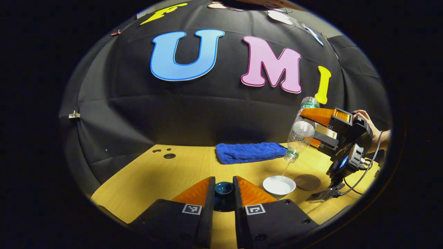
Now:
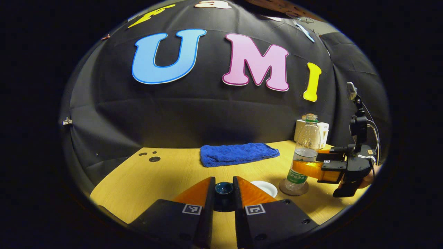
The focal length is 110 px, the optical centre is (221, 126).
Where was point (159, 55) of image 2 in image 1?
[179, 53]
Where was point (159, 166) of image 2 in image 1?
[175, 163]
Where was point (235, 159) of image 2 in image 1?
[251, 156]
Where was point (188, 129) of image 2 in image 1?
[205, 127]
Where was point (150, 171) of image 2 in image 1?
[166, 167]
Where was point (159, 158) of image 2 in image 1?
[174, 155]
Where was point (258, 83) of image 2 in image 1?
[273, 84]
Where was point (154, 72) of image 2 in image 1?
[174, 70]
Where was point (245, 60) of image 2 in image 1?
[261, 62]
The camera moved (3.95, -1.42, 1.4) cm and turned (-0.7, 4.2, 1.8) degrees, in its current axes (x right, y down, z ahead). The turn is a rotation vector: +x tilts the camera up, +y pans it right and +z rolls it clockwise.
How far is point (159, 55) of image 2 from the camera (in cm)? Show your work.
In image 1: (179, 53)
Lens distortion: too large to triangulate
Depth by eye ≈ 30.3 cm
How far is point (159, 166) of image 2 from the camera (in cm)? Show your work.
In image 1: (175, 163)
Lens distortion: too large to triangulate
Depth by eye ≈ 35.3 cm
